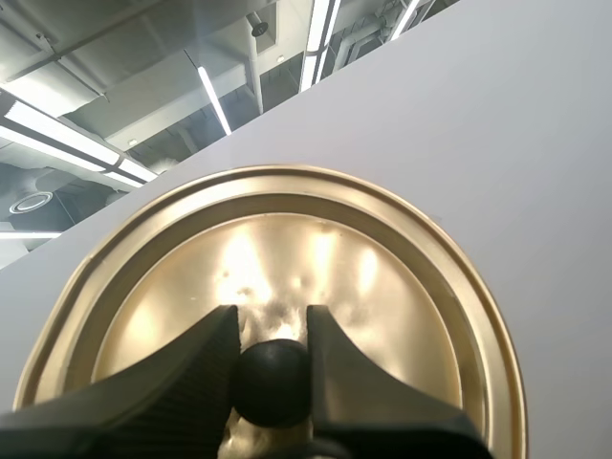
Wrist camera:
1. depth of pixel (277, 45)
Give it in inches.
I'd estimate 76.3 in.
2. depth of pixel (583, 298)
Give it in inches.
I'd estimate 9.4 in.
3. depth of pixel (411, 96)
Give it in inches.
I'd estimate 12.3 in.
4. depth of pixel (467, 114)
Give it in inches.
I'd estimate 12.0 in.
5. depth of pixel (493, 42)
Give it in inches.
I'd estimate 13.1 in.
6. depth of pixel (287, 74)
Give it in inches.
I'd estimate 92.1 in.
